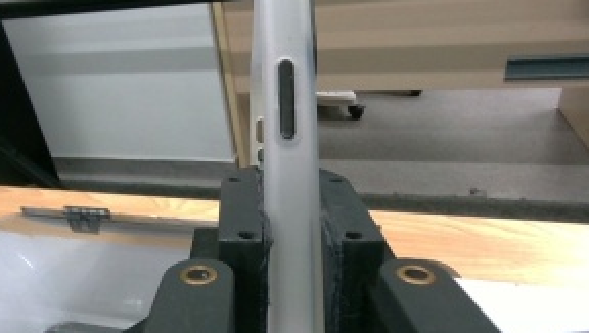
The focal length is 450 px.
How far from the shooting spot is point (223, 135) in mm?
1516

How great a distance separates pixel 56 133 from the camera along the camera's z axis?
160.0 centimetres

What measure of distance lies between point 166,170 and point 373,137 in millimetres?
807

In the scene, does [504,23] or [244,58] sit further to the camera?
[244,58]

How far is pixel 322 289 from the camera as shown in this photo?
0.08 metres

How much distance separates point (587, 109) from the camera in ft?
5.32

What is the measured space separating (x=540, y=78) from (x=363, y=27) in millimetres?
498

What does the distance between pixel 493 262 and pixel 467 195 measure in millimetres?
1140

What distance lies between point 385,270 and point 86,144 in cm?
173.8

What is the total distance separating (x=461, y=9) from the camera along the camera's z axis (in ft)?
3.98

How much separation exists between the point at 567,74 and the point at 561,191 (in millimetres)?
367

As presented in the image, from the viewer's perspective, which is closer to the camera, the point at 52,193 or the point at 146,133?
the point at 52,193

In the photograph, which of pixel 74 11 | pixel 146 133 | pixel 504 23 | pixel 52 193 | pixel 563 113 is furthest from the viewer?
pixel 563 113

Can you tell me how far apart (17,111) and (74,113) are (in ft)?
0.98

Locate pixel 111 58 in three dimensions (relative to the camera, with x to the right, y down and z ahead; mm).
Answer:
(-599, -355, 1402)

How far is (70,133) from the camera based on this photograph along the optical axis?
5.225 ft

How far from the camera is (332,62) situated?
1345mm

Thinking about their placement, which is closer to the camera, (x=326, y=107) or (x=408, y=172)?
(x=408, y=172)

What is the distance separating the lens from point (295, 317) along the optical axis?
80 mm

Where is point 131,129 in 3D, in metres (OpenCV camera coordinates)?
(-0.586, -0.133, 1.547)

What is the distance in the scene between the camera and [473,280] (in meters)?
0.32

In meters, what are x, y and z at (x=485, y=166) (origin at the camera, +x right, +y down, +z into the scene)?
(0.635, 0.001, 1.570)

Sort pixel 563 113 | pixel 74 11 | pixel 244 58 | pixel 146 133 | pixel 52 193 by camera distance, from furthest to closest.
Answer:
pixel 563 113 → pixel 146 133 → pixel 244 58 → pixel 74 11 → pixel 52 193
